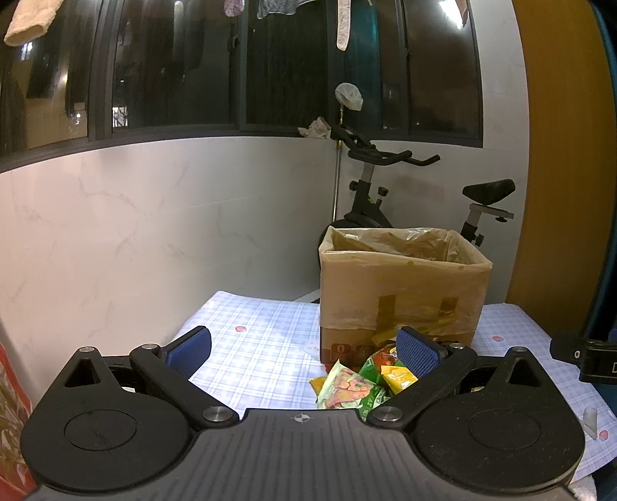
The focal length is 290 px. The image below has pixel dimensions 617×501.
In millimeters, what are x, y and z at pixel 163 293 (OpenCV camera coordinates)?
(-608, 149, 1106)

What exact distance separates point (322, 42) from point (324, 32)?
10.1 cm

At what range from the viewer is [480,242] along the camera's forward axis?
103.2 centimetres

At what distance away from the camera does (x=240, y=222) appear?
1328mm

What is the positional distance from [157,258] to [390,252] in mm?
915

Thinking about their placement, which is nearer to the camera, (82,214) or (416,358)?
(416,358)

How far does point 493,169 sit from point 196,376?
4.637ft

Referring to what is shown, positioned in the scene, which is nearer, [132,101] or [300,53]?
[132,101]

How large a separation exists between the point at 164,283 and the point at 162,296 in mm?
58

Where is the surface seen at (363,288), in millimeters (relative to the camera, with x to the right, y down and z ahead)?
(88, 48, 438)

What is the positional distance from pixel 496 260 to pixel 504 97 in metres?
0.808

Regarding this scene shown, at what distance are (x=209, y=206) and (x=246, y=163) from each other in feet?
0.915

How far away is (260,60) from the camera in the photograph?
1.324 m

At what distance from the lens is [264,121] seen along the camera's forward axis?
1.443 m

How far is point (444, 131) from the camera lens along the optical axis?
4.303 ft

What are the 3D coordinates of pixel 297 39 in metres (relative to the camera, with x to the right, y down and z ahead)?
(-0.058, -1.404, 1.451)

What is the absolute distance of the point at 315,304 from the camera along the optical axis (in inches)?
28.75

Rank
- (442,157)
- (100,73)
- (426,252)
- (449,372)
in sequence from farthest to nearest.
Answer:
(442,157) > (100,73) > (426,252) > (449,372)

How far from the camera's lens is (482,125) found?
1086 mm

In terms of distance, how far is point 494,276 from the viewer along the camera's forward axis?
3.963 ft

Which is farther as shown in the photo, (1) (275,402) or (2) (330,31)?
(2) (330,31)

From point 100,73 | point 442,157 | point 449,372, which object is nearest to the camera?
point 449,372

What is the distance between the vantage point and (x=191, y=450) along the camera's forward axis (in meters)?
0.045
